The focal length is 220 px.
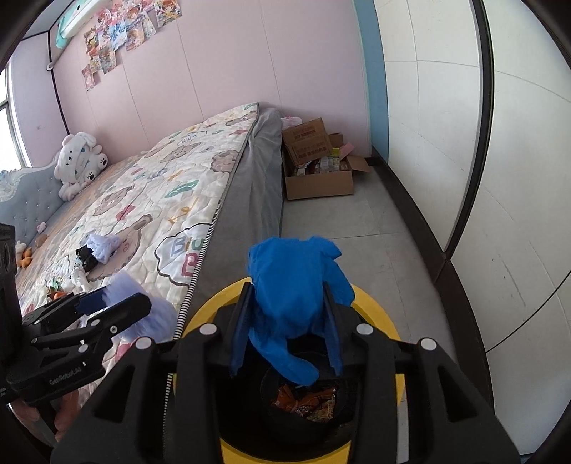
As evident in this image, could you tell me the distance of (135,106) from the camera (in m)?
1.318

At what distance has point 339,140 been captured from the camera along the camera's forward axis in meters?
1.494

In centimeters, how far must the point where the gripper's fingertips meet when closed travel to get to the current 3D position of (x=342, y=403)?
35.5

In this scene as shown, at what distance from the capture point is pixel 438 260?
69.6 centimetres

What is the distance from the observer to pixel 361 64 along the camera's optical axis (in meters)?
1.105

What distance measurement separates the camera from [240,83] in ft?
4.142

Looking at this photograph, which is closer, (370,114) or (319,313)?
(319,313)

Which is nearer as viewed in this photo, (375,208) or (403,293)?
(403,293)

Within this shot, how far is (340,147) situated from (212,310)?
59.69 inches

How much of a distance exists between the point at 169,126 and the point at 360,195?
5.201ft

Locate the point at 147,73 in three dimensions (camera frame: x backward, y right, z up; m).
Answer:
(-1.132, -1.110, 1.263)

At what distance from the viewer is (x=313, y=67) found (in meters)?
1.167

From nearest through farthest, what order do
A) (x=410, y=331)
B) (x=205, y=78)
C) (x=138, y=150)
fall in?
(x=410, y=331)
(x=205, y=78)
(x=138, y=150)

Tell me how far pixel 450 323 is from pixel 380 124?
3.843 ft

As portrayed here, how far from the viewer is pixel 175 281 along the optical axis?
0.970 feet

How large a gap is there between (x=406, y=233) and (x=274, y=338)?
1129 millimetres

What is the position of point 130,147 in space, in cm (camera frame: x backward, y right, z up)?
(-157.9, -148.3, 79.8)

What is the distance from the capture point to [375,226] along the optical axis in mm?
1125

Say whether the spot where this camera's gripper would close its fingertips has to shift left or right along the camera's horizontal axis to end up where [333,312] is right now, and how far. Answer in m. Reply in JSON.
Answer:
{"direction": "right", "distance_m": 0.019}

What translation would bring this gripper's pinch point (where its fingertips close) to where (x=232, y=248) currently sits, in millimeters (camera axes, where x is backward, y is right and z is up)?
(-308, -112, 1)

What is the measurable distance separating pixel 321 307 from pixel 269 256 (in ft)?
0.127

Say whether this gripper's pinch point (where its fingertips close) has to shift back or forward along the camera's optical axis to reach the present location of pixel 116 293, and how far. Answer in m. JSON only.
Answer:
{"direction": "forward", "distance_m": 0.026}

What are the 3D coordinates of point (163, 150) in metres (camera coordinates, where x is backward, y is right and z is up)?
(-1.132, -0.757, 0.498)

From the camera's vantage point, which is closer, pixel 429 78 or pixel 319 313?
pixel 319 313

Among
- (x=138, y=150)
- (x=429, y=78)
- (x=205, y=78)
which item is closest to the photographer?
(x=429, y=78)

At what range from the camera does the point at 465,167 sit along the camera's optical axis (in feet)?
1.520

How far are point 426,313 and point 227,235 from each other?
2.564ft
